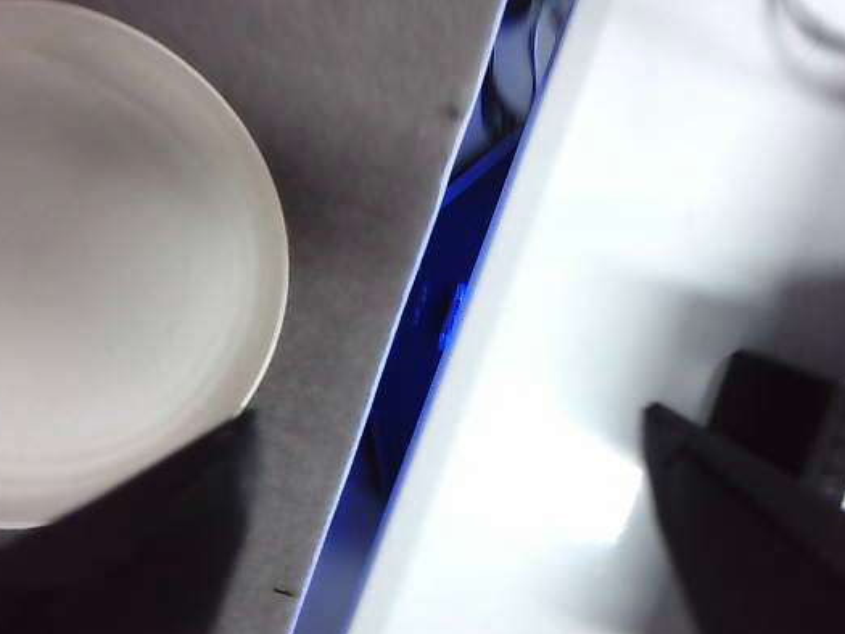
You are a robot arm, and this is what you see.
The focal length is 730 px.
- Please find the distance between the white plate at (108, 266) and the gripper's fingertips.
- 22.6 cm
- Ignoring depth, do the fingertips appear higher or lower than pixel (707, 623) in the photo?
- higher
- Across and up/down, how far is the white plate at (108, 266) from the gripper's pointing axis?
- left by 14.0 cm, then down by 2.7 cm
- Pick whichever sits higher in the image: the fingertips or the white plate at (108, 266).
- the white plate at (108, 266)
